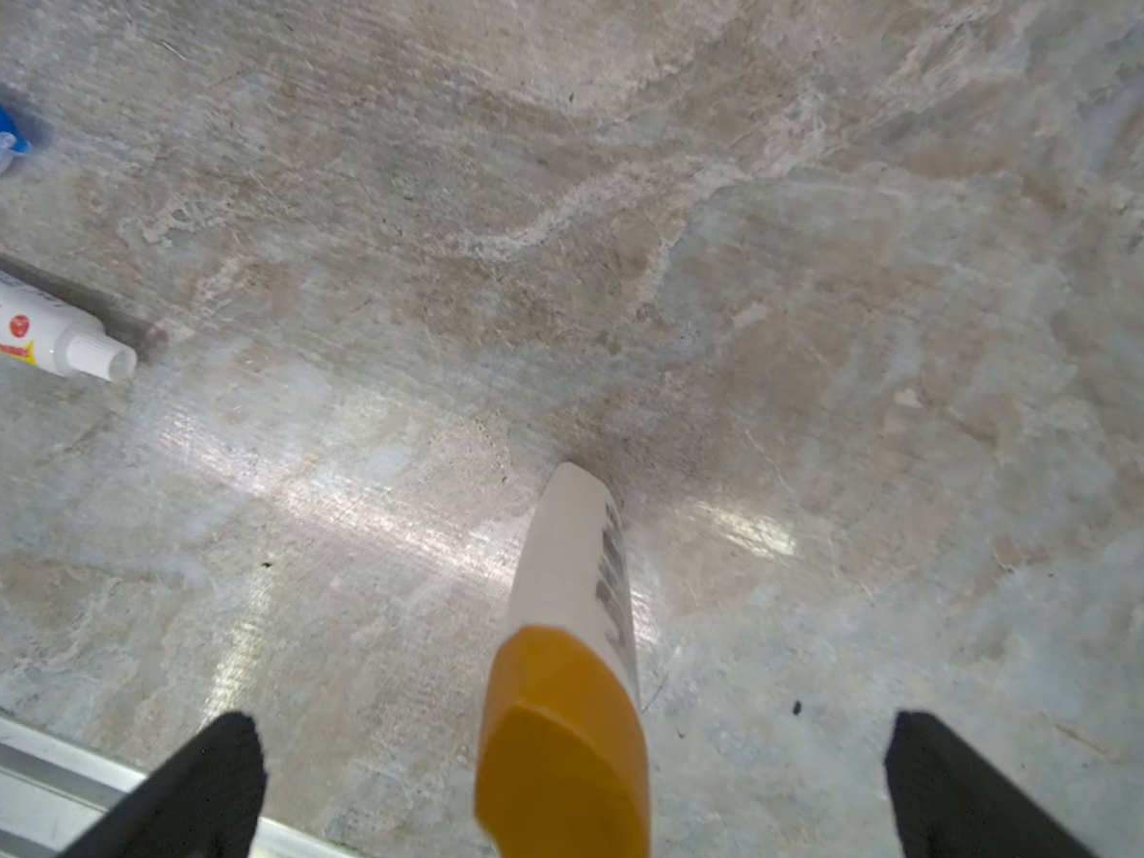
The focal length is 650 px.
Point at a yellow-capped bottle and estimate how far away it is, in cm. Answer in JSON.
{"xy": [559, 789], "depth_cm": 9.3}
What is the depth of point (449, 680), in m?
0.22
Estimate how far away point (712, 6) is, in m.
0.19
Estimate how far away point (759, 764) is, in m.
0.22
